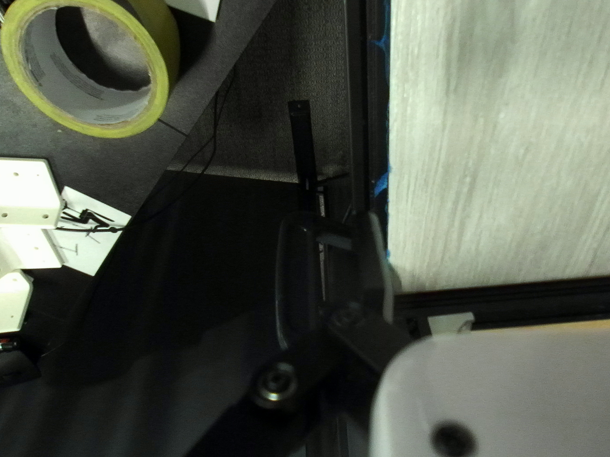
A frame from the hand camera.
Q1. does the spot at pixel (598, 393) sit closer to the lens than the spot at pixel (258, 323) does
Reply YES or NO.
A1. YES

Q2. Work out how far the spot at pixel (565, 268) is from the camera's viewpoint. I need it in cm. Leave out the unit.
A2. 28.2

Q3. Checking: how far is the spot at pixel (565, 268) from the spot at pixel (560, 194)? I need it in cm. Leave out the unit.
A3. 6.2

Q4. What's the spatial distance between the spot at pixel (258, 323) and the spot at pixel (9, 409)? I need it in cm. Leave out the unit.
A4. 39.2

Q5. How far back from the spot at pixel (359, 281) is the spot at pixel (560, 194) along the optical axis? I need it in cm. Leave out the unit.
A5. 12.6

